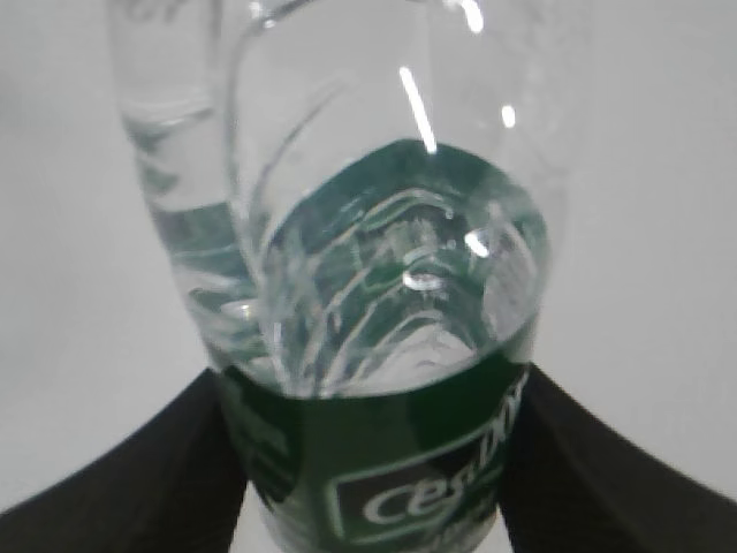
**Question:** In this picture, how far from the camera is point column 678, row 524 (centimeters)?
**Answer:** 6.3

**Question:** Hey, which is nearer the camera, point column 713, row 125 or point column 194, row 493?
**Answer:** point column 194, row 493

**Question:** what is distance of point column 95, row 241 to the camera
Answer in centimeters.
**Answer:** 29.3

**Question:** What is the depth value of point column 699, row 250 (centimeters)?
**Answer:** 32.0

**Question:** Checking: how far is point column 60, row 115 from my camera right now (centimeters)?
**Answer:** 26.7

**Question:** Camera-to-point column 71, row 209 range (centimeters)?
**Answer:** 27.8

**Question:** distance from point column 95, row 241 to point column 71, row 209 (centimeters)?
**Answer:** 2.2

